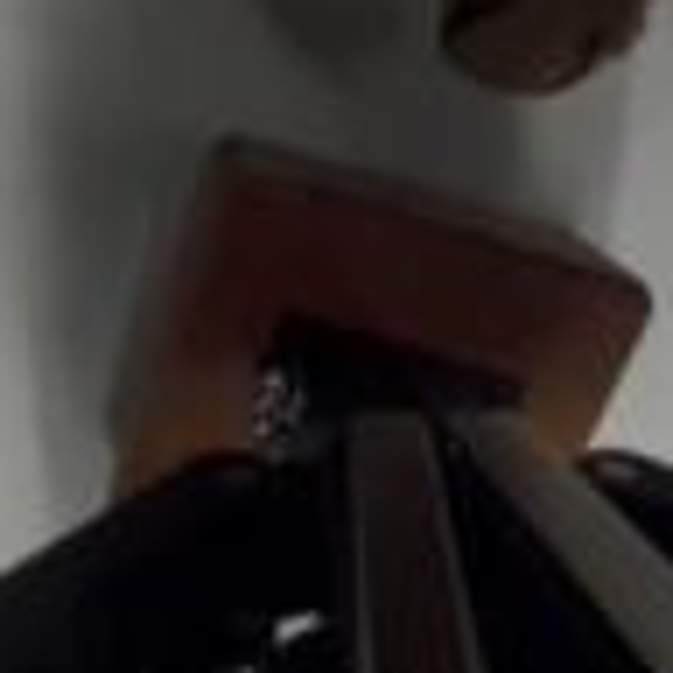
Q: Guess how far point (318, 234) is from the lens.
A) 3.3 inches
B) 6.3 inches
C) 11.7 inches
A: B
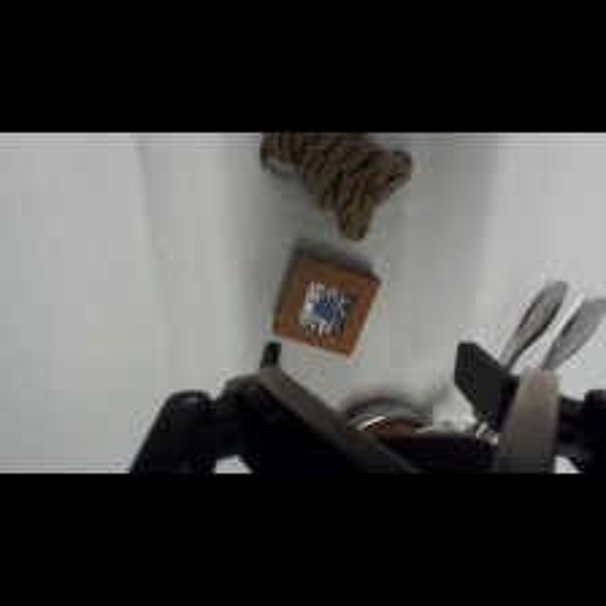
Q: Guess how far the block at (325, 307) is from the lens.
A) 6.8 inches
B) 13.4 inches
A: B
